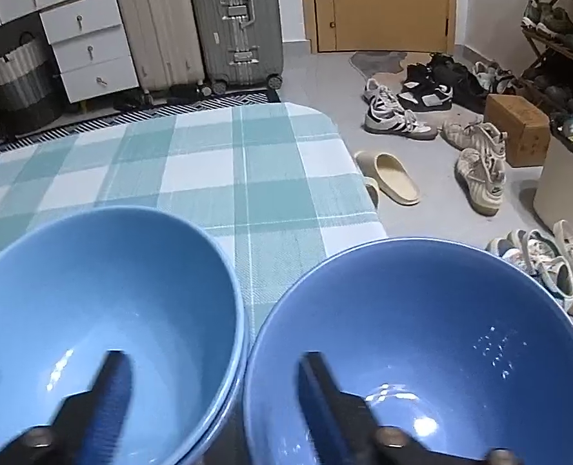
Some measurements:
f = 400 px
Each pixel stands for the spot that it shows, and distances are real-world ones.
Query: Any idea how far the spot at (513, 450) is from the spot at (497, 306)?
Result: The distance from the spot at (513, 450) to the spot at (497, 306) is 88 millimeters.
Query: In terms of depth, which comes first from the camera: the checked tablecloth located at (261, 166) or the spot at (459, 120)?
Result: Depth-wise, of the checked tablecloth located at (261, 166) and the spot at (459, 120), the nearer is the checked tablecloth located at (261, 166).
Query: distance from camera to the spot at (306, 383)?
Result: Measured from the camera, the spot at (306, 383) is 109 millimeters away.
